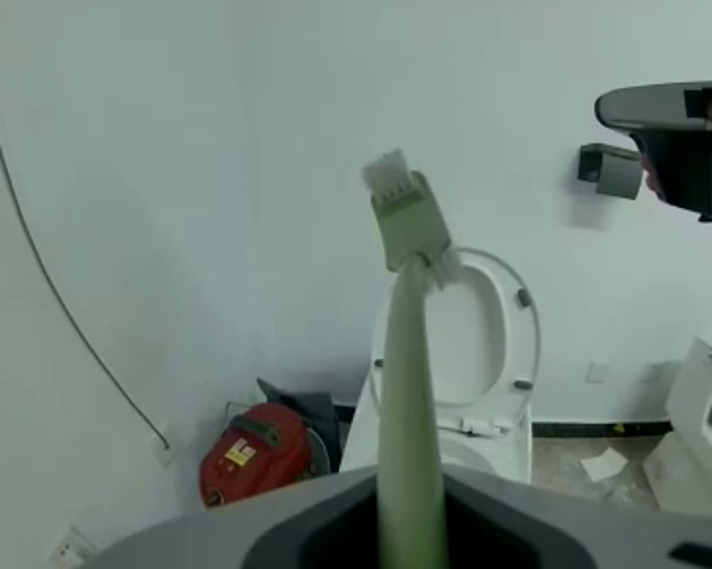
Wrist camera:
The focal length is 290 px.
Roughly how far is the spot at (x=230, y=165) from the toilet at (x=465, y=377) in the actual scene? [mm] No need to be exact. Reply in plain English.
Straight-line distance, the spot at (x=230, y=165) to the toilet at (x=465, y=377): 883 millimeters.
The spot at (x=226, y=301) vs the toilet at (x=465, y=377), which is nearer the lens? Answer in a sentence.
In the comparison between the spot at (x=226, y=301) and the toilet at (x=465, y=377), the closer to the camera is the toilet at (x=465, y=377).
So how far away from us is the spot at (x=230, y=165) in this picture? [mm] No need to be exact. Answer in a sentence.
Relative to the camera, the spot at (x=230, y=165) sits at a depth of 868 millimeters.
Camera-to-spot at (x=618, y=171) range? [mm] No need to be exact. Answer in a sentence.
The camera sees the spot at (x=618, y=171) at a depth of 580 millimeters.
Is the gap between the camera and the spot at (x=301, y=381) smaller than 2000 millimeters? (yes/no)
yes
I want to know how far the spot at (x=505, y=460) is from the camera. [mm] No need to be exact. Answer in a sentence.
The distance from the camera to the spot at (x=505, y=460) is 514 millimeters.
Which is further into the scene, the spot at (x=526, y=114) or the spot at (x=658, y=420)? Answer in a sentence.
Ranking the spot at (x=526, y=114) and the spot at (x=658, y=420) by depth, the farther comes out as the spot at (x=658, y=420).
